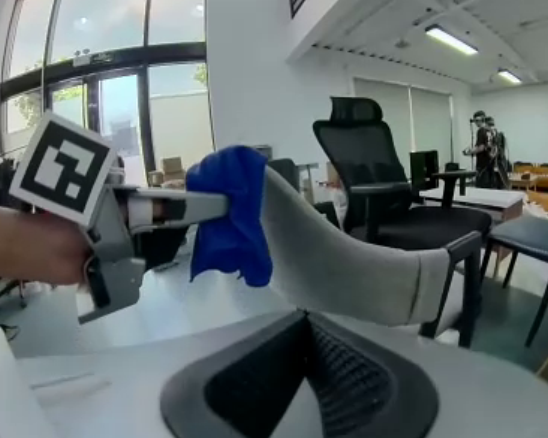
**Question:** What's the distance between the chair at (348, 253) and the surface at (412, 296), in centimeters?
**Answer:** ~11.5 centimeters.

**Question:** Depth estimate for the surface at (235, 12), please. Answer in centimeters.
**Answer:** ~258.2 centimeters.

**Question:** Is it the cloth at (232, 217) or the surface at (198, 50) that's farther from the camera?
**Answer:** The surface at (198, 50).

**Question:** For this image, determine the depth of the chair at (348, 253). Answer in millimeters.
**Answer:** ~278 millimeters.

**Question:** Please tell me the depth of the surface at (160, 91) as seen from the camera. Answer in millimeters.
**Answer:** ~2932 millimeters.

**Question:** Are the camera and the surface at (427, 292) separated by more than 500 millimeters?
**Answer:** No.

